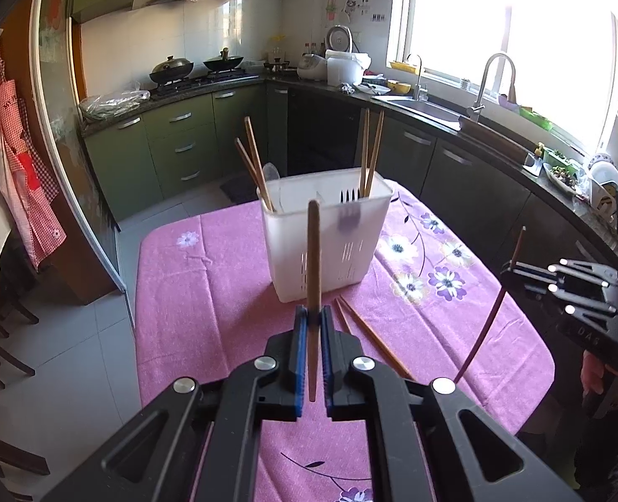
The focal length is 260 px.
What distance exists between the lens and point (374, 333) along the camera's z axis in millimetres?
317

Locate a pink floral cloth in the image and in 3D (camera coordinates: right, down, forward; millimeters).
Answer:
(215,278), at (-144, 42, 375)

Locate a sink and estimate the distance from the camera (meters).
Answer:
[423, 106], 1.134 meters

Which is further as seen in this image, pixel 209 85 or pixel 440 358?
pixel 209 85

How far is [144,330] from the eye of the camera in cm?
30.0

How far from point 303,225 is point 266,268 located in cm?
16.3

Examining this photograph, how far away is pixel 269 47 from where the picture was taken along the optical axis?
5.773 ft

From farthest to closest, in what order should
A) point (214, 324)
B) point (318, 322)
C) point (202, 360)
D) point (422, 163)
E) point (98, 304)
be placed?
point (98, 304) → point (422, 163) → point (214, 324) → point (202, 360) → point (318, 322)

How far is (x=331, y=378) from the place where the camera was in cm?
7.6

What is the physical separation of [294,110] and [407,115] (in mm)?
806

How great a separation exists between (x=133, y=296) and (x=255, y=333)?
3.996 feet

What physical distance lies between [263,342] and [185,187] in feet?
5.583

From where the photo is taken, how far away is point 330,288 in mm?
360

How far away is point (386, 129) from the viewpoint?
977mm

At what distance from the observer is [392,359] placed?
0.957 ft

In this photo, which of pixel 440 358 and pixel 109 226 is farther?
pixel 109 226

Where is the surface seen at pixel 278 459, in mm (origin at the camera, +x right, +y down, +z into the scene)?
(-33, 221, 205)

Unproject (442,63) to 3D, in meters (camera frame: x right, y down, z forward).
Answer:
(0.823, -1.164, 1.113)

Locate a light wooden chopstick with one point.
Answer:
[313,256]

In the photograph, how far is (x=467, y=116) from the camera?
3.458 feet
